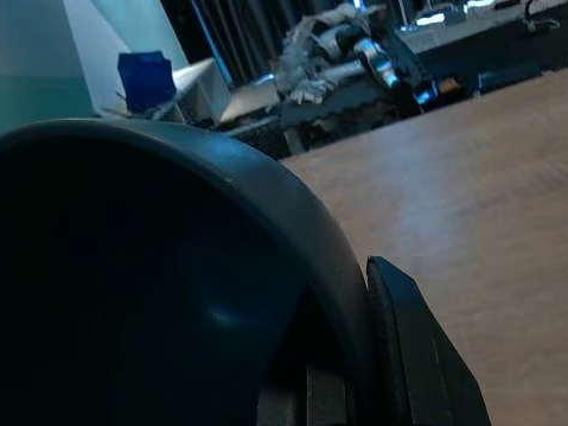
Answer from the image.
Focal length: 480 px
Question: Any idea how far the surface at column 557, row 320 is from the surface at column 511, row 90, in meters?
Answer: ~0.294 m

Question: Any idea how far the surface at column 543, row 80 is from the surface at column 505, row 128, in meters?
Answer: ~0.092 m

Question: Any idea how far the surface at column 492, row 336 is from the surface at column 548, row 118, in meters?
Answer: ~0.231 m

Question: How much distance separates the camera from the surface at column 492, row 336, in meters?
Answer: ~0.225 m

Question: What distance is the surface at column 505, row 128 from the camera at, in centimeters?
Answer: ~39.0 cm

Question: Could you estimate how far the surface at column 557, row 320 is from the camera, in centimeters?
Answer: ~21.8 cm

